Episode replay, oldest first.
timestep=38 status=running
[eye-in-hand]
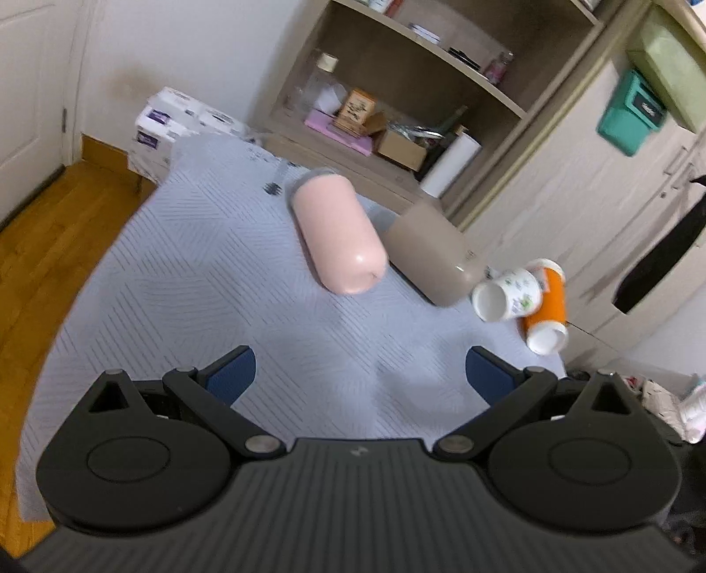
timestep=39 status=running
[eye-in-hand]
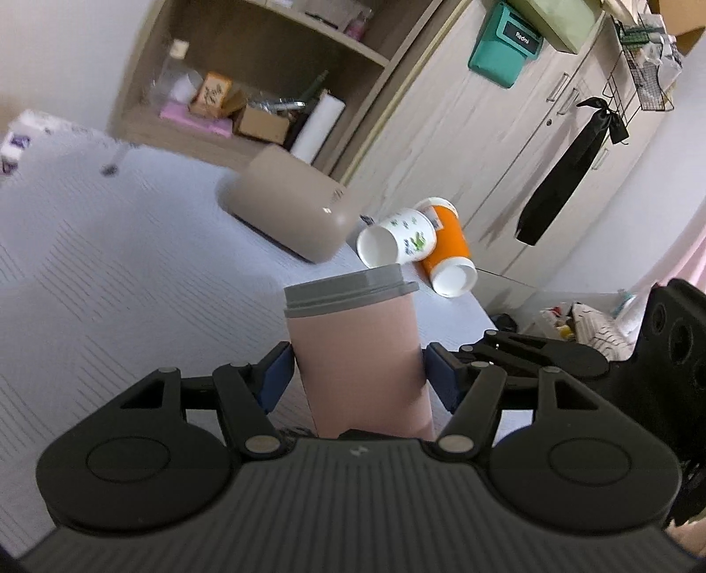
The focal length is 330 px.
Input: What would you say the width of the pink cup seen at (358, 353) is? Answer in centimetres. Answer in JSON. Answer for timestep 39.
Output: {"result_cm": 5.4}
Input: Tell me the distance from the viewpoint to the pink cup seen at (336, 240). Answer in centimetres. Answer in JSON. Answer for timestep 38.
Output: {"result_cm": 26.8}
